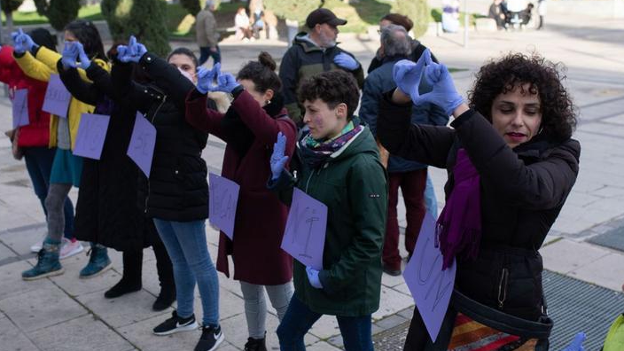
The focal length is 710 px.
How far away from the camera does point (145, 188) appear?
4.18 metres

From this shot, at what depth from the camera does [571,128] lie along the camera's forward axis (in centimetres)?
223

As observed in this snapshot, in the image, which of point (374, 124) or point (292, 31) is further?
point (292, 31)

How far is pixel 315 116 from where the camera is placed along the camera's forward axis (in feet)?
9.69

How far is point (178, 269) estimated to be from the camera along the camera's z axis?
4159 mm

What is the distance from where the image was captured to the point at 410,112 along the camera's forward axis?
7.71 feet

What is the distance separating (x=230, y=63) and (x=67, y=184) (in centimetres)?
1484

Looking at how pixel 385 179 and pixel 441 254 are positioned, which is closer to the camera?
pixel 441 254

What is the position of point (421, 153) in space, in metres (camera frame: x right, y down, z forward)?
(0.38, -0.08, 2.47)

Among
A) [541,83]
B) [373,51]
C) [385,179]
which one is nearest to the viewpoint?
[541,83]

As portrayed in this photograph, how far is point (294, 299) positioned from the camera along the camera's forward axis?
3155 millimetres

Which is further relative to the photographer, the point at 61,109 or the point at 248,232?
the point at 61,109

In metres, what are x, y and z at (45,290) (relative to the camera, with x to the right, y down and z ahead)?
(-1.91, 0.83, 5.16)

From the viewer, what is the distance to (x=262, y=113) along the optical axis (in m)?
3.32

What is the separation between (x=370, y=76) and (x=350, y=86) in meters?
2.16

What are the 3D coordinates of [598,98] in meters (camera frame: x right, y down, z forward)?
(5.13, -1.37, 12.47)

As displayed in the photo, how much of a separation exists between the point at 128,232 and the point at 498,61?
3.02m

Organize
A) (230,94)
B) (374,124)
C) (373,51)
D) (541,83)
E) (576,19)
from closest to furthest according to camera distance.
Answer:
(541,83), (230,94), (374,124), (373,51), (576,19)

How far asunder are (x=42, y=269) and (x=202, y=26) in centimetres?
1264

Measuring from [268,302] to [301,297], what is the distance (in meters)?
1.83

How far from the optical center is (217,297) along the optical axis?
4.10 m

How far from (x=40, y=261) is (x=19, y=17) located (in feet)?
119

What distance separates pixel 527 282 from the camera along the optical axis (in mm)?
2269
